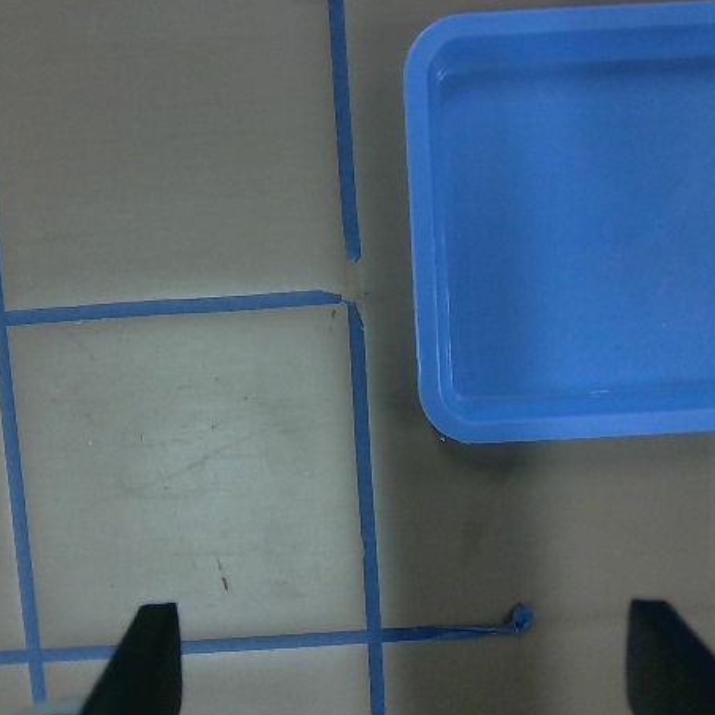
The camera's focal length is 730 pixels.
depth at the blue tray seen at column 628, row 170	0.483 meters
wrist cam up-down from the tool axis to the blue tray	up: 0.139 meters
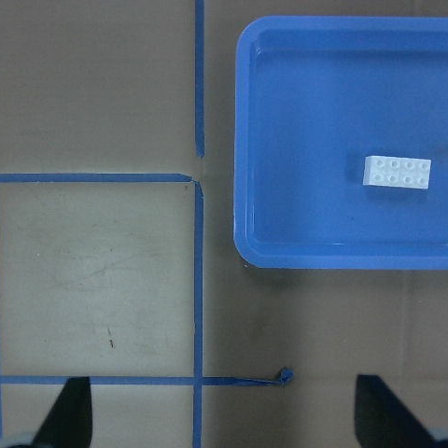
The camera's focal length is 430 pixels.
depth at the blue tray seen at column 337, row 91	0.484 meters
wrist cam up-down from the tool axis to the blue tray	up: 0.173 meters
